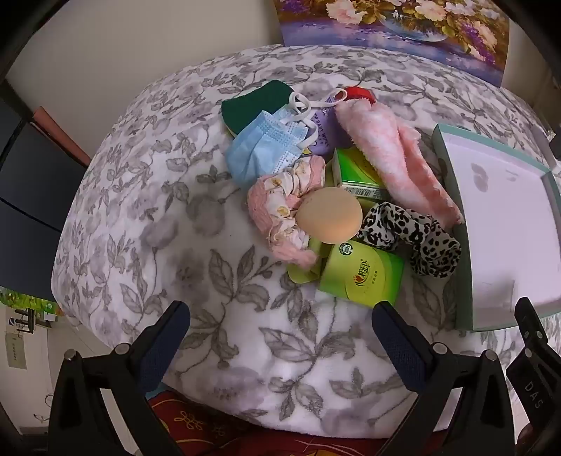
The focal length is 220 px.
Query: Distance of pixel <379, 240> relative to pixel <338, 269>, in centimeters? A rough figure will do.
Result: Approximately 4 centimeters.
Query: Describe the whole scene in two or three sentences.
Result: A table covered with a white and grey floral cloth has a pile of mixed items on it, including fabric pieces, a face mask, green packages and a round tan object. A white tray with a grey-green rim sits on the right, and part of a colourful flower picture shows at the top. Black gripper parts reach in from the bottom of the view.
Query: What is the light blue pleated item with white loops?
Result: It is a disposable face mask.
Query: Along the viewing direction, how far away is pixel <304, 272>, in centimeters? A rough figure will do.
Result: Its depth is about 19 centimeters.
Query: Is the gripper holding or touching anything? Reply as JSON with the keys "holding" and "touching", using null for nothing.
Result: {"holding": null, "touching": null}
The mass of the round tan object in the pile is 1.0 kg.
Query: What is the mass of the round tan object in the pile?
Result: The round tan object has a mass of 1.0 kg.
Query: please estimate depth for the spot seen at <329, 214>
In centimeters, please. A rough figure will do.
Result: Depth: 16 centimeters.
